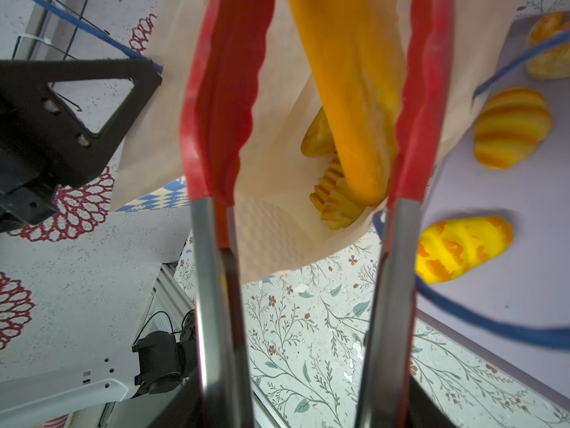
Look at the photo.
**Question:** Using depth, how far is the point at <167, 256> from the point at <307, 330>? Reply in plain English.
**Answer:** The Euclidean distance from the point at <167, 256> to the point at <307, 330> measures 0.532 metres.

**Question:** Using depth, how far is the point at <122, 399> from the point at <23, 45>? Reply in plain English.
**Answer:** The Euclidean distance from the point at <122, 399> to the point at <23, 45> measures 0.570 metres.

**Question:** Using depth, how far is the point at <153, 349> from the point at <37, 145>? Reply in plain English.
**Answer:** The Euclidean distance from the point at <153, 349> to the point at <37, 145> measures 0.385 metres.

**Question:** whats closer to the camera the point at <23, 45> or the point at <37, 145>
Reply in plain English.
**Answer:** The point at <23, 45> and the point at <37, 145> differ in depth, and the closer of them is the point at <37, 145>.

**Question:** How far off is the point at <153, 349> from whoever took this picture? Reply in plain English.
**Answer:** The distance from the camera to the point at <153, 349> is 0.430 metres.

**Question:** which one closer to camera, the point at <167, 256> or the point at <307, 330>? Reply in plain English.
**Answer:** Depth-wise, of the point at <167, 256> and the point at <307, 330>, the nearer is the point at <307, 330>.

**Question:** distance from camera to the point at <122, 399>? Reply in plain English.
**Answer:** The scene depth at the point at <122, 399> is 0.397 metres.

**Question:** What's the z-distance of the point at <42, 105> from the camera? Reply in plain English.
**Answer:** The camera is separated from the point at <42, 105> by 0.143 metres.

